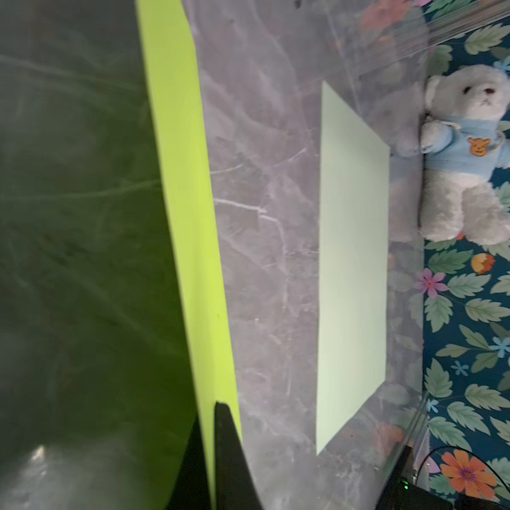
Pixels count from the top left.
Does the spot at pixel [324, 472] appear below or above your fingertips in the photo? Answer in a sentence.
The spot at pixel [324, 472] appears below the fingertips in the photo.
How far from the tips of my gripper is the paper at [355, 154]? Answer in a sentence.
From the fingertips, the distance to the paper at [355, 154] comes to 29.9 centimetres.
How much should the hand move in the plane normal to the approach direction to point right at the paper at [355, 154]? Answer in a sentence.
It's 14.7 centimetres right and 4.1 centimetres up in the gripper's frame.
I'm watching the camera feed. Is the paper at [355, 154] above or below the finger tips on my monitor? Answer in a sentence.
The paper at [355, 154] appears above the finger tips in the image.
